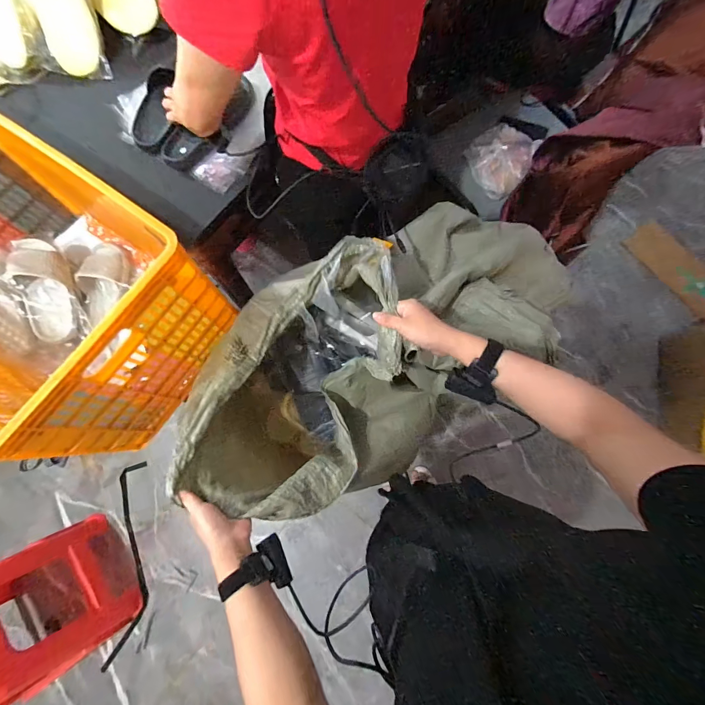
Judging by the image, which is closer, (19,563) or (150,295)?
(150,295)

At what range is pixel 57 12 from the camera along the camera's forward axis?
0.727 metres

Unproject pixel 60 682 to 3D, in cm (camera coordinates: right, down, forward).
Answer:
(-90.7, 102.4, 107.1)

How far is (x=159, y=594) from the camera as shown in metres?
1.172

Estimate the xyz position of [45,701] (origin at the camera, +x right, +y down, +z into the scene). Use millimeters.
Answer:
(-936, 1064, 1052)

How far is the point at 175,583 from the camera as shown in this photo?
1176mm

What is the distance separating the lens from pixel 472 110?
42.34 inches

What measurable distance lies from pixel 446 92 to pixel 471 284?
0.781 metres

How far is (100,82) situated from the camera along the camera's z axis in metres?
0.794

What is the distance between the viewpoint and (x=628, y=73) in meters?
0.875

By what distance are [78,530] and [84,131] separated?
1127 millimetres

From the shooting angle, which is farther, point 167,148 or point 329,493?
point 167,148

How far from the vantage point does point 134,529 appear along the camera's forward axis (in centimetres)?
121.0

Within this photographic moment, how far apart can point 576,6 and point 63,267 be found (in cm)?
143.7

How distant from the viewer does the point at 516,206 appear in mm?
897

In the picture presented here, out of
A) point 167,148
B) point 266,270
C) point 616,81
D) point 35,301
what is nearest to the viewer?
point 167,148

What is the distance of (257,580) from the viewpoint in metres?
0.445

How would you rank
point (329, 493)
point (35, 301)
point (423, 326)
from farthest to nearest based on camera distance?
point (35, 301) > point (329, 493) > point (423, 326)

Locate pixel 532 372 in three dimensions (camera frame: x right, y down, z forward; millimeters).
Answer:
(217, 24, 417)

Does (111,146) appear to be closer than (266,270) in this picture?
Yes

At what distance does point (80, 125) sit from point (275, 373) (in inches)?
26.93

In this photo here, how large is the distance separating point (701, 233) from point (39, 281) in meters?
2.358

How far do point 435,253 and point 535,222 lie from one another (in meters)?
0.316
